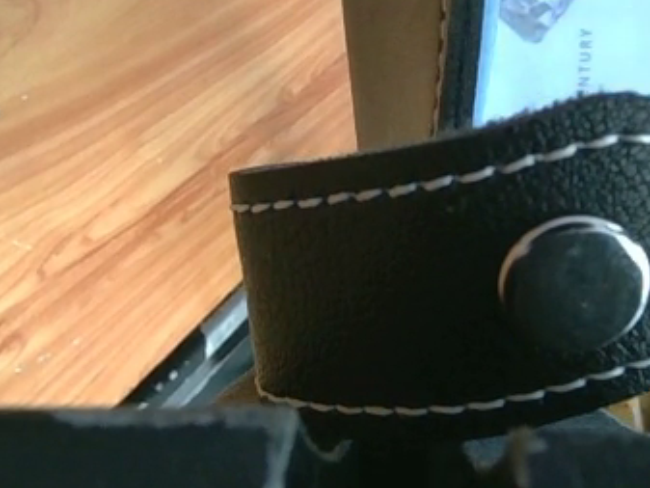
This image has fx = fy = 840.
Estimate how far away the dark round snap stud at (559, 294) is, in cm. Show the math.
Real size ~ 1.5 cm
Edge pixels: (514, 323), (640, 245)
Size in pixels = sqrt((640 - 514)**2 + (323 - 245)**2) = 148 px
Depth = focal length * real size / size in pixels = 840 * 1.5 / 148 = 8.5 cm
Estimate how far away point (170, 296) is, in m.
0.379
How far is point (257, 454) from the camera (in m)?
0.033
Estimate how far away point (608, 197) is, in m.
0.080
